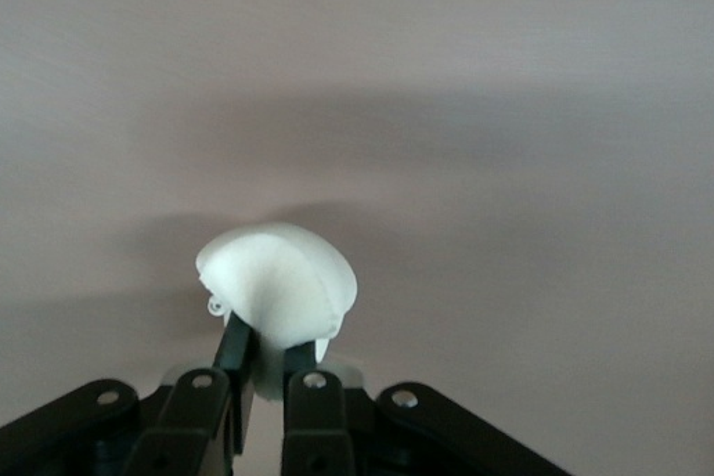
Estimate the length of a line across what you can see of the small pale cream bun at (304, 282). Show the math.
Physical size ≈ 3.5 cm
Opposite edges: (243, 321), (344, 257)
Apparent size = √((344 − 243)² + (321 − 257)²) = 120 px
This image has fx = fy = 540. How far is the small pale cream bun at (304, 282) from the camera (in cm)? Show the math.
Depth = focal length × physical size / apparent size = 540 × 3.5 / 120 = 15.8 cm
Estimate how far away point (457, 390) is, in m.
0.216
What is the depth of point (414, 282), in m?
0.209
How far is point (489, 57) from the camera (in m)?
0.205
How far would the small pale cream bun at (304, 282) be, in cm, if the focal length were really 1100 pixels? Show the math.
Depth = focal length × physical size / apparent size = 1100 × 3.5 / 120 = 32.1 cm
